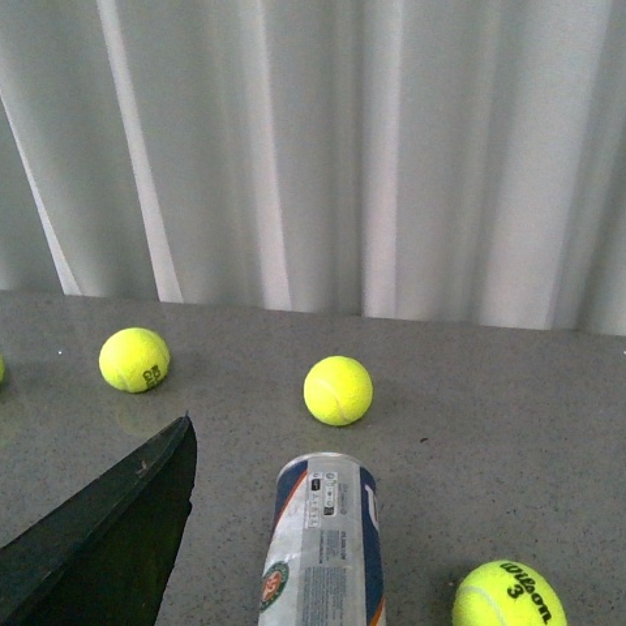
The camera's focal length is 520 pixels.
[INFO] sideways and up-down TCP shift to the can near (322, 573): Left: 0.03 m, then down: 0.21 m
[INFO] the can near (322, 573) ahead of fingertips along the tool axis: 0.11 m
